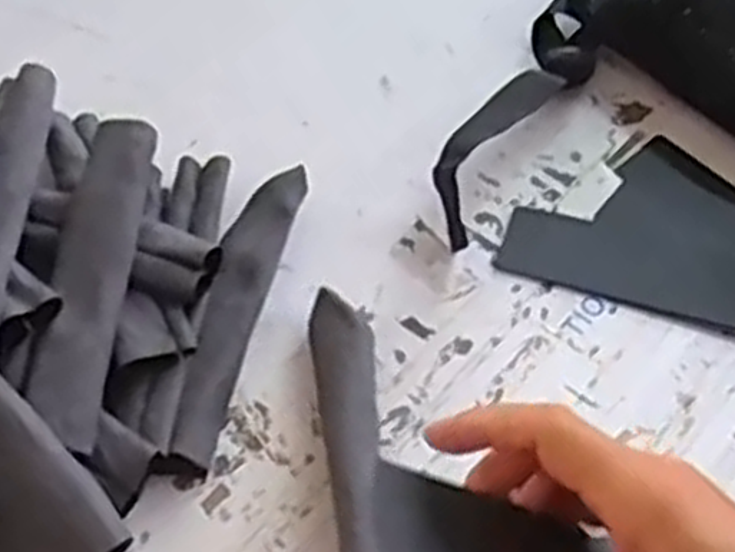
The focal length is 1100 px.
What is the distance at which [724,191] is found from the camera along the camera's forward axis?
64.8 centimetres

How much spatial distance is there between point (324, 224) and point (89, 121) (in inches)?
5.89

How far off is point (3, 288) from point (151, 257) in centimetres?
7.3

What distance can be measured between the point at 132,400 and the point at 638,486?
28.5 cm

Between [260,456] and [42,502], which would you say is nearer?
[42,502]

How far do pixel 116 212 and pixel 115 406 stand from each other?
0.327ft

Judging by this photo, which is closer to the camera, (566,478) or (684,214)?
(566,478)

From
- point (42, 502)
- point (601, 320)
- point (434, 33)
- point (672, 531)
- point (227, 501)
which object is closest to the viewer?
point (672, 531)

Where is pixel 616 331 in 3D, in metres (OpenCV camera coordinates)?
(0.135, 0.030, 0.589)

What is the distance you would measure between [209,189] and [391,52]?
0.551 feet

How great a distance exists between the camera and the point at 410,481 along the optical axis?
0.373 m

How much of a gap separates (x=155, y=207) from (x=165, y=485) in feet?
0.545

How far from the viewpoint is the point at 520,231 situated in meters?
0.626

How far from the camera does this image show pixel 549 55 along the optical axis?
0.687 metres

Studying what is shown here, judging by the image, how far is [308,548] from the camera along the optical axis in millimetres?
523

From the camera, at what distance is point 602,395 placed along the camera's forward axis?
56.8 centimetres

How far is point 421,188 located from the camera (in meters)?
0.640

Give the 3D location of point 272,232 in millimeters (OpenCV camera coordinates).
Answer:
(-51, -23, 602)

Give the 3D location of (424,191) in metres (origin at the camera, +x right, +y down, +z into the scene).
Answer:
(0.033, -0.049, 0.639)

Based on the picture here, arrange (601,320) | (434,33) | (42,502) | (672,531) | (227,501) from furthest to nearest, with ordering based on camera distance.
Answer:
(434,33), (601,320), (227,501), (42,502), (672,531)

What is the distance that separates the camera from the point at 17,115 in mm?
595

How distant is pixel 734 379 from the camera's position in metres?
0.575

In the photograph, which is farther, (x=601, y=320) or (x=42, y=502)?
(x=601, y=320)
